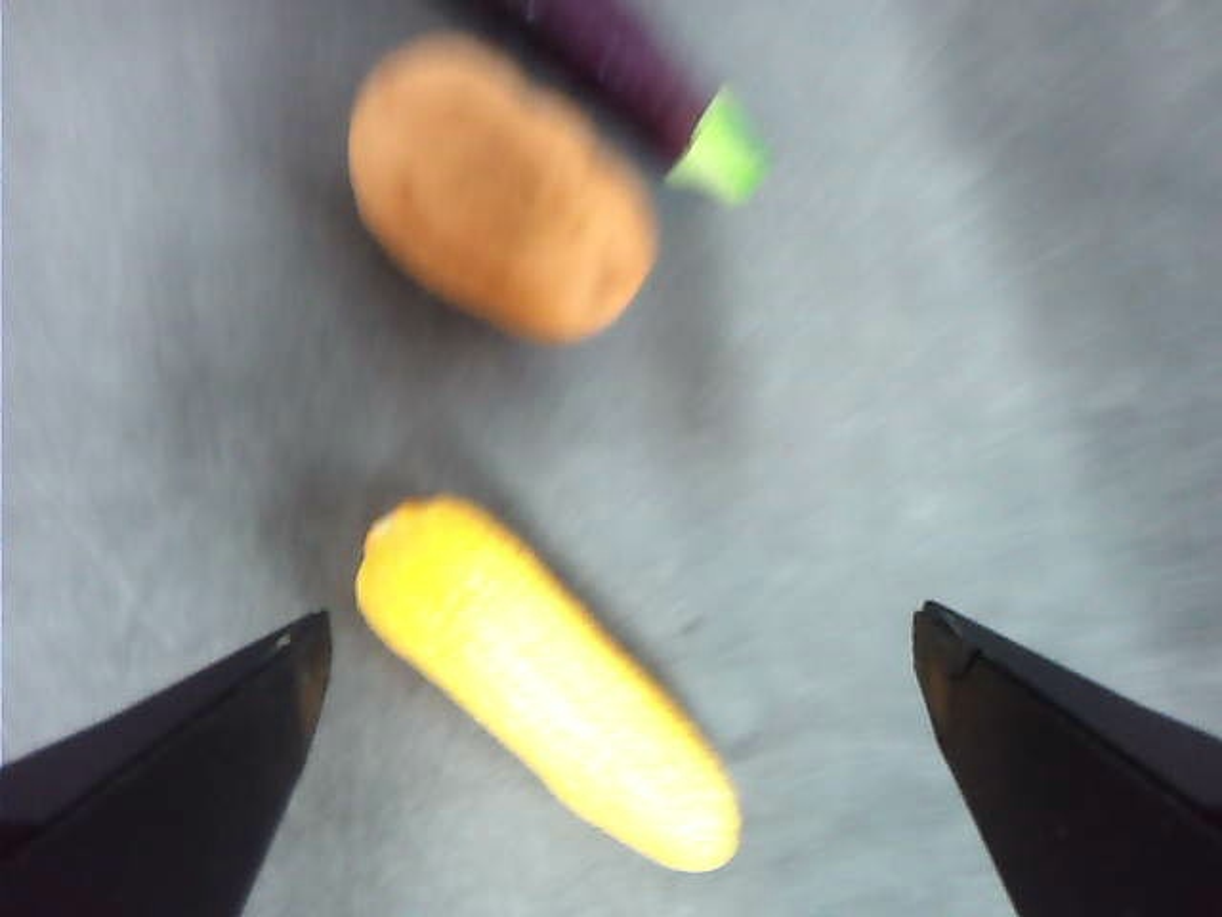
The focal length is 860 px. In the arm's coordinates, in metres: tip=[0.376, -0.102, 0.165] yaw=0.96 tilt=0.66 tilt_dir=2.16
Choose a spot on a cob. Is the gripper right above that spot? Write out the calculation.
Cob: pixel (550, 681)
Where the gripper would land: (518, 655)
Gap right in the picture ~ 0.009 m
Gap up in the picture ~ -0.007 m
Picture right, in the arm's axes = (cos(yaw), sin(yaw)) = (cos(0.96), sin(0.96)) = (0.574, 0.819)
Picture up, in the arm's axes = (-sin(yaw), cos(yaw)) = (-0.819, 0.574)
Move = gap right * picture right + gap up * picture up = 0.009 * (0.574, 0.819) + (-0.007) * (-0.819, 0.574) = (0.011, 0.003) m
New position = tip + move = (0.376, -0.102) + (0.011, 0.003) = (0.387, -0.099) m
Distance to move = sqrt(0.011**2 + 0.003**2) = 0.011 m
Lined up (within 0.02 m)? 0.011 < 0.02, so yes
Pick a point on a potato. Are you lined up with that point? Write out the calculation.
Potato: pixel (501, 188)
Where the gripper would land: (518, 655)
Gap right in the picture ~ -0.011 m
Gap up in the picture ~ 0.128 m
Picture right, in the arm's axes = (cos(yaw), sin(yaw)) = (cos(0.96), sin(0.96)) = (0.574, 0.819)
Picture up, in the arm's axes = (-sin(yaw), cos(yaw)) = (-0.819, 0.574)
Move = gap right * picture right + gap up * picture up = -0.011 * (0.574, 0.819) + 0.128 * (-0.819, 0.574) = (-0.111, 0.064) m
New position = tip + move = (0.376, -0.102) + (-0.111, 0.064) = (0.265, -0.038) m
Distance to move = sqrt((-0.111)**2 + 0.064**2) = 0.128 m
Lined up (within 0.02 m)? 0.128 >= 0.02, so no
